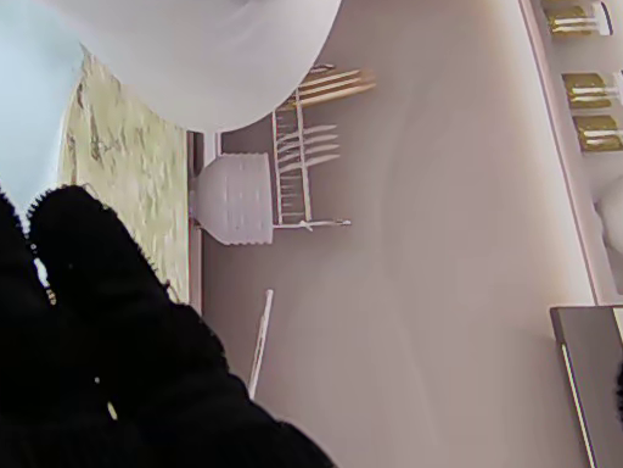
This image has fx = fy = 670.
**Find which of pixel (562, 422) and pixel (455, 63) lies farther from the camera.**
pixel (455, 63)

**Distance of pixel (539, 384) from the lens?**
around 60.7 cm

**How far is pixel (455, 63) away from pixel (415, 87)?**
around 5.2 cm

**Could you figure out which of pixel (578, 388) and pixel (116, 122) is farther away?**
pixel (578, 388)

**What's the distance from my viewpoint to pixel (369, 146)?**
around 71.9 cm

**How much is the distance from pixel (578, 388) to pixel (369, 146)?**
around 27.9 cm

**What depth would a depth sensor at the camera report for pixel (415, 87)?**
around 75.4 cm

